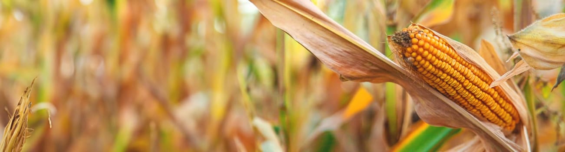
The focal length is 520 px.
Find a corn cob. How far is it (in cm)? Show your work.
Pixel: (454, 75)
Edges: (397, 31), (517, 123)
Size in pixels = sqrt((517 - 397)^2 + (123 - 31)^2) = 151 px
Real size: about 16.0 cm
Depth = focal length * real size / size in pixels = 520 * 16.0 / 151 = 55.1 cm
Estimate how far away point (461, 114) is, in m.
0.597
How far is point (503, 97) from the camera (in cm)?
62.2
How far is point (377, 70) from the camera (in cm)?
58.7
